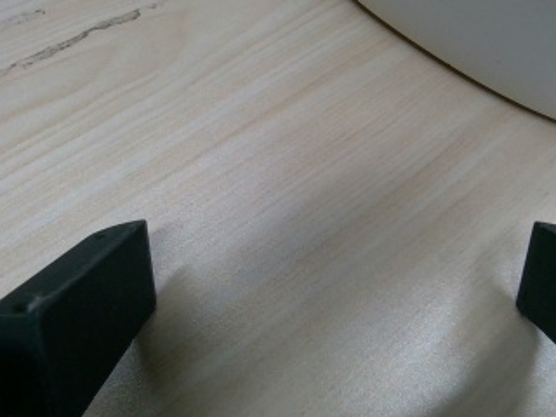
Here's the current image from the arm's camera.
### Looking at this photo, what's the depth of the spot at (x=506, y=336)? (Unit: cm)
9.1 cm

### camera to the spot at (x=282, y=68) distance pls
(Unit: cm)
13.6 cm

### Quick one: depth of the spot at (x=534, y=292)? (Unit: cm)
7.8 cm

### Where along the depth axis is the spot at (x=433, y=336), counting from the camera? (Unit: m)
0.092 m

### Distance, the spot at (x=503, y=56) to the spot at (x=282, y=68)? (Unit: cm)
7.2 cm

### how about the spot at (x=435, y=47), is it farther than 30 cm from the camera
no

